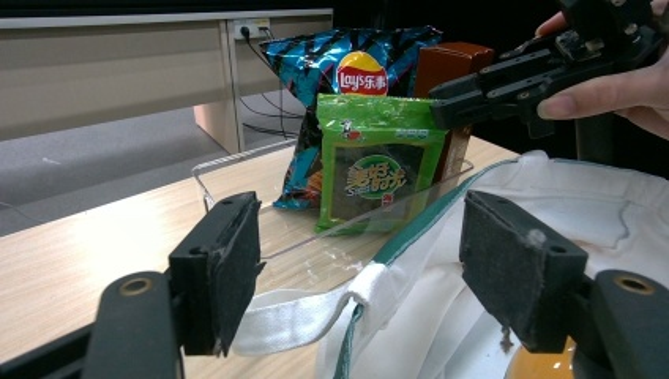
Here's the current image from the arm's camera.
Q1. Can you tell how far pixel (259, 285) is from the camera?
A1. ~0.317 m

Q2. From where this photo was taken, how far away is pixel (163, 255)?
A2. ~0.342 m

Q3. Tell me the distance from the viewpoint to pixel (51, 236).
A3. ~0.355 m

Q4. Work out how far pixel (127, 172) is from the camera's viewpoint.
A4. ~1.590 m

